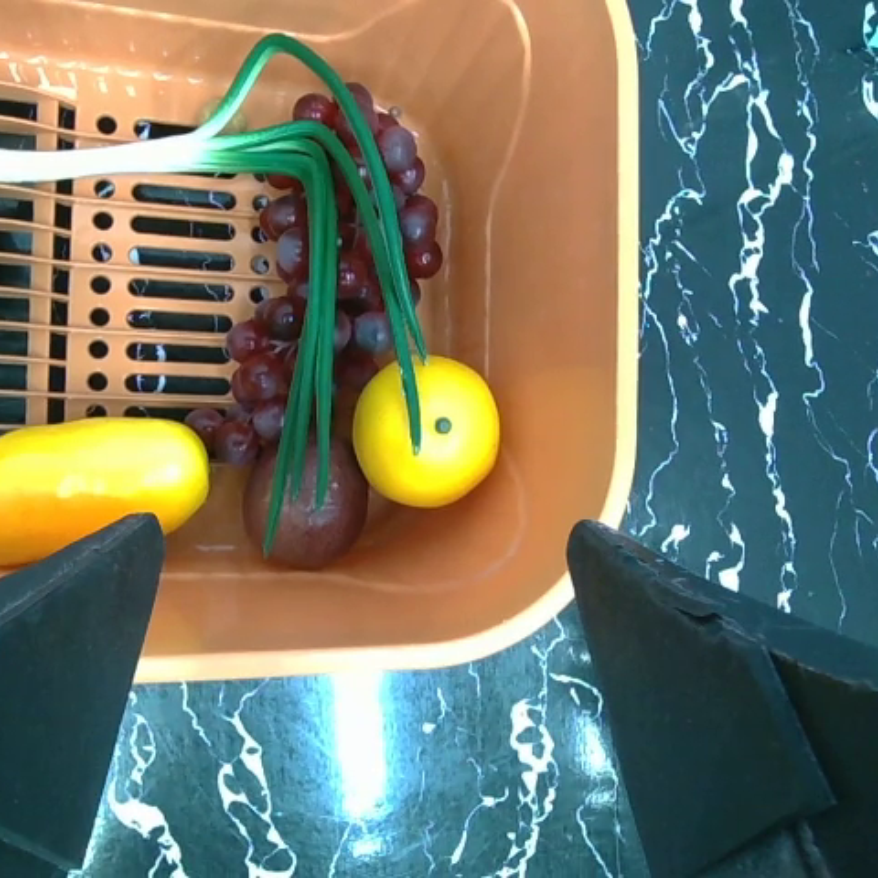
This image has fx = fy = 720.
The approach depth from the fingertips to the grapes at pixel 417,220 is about 210 mm.
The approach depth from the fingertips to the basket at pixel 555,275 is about 154 mm.
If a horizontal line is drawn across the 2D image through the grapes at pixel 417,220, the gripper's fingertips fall below it.
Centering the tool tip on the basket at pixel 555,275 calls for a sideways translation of 73 mm to the right.
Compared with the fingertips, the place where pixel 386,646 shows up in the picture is lower.
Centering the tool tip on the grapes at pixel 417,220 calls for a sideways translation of 21 mm to the right.
